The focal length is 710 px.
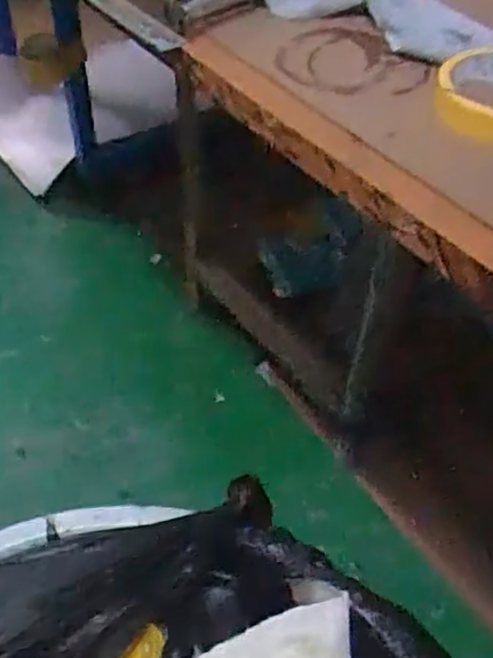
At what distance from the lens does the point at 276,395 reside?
130.0 cm

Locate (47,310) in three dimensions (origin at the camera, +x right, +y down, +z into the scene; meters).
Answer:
(-0.440, -0.039, 1.568)

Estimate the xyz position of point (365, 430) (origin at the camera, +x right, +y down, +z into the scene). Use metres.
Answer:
(0.199, 0.172, 1.193)

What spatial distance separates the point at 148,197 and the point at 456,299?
2.849 feet

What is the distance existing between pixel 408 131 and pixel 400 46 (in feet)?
0.385

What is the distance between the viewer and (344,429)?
1.205 meters

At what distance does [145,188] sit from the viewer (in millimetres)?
1731

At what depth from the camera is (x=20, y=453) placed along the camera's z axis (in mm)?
1280

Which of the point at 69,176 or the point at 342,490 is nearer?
the point at 342,490

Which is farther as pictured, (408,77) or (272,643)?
(408,77)

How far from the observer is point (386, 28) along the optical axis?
62.7 cm

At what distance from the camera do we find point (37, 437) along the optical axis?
1.312m

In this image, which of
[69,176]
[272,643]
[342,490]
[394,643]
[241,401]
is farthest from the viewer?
[69,176]

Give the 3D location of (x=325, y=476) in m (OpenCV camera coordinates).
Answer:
(0.134, 0.251, 1.197)

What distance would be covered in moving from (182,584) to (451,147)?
362 millimetres

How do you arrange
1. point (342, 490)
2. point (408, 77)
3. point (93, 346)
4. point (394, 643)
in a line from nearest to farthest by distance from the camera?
point (394, 643) < point (408, 77) < point (342, 490) < point (93, 346)

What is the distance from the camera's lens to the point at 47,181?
183.5 centimetres

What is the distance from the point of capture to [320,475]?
1.200 m

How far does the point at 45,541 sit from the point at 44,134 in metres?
1.494

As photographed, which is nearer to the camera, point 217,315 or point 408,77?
point 408,77

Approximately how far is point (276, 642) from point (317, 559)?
0.103 metres

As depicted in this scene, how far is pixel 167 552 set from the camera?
1.646 ft

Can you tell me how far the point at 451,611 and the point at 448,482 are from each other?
196mm
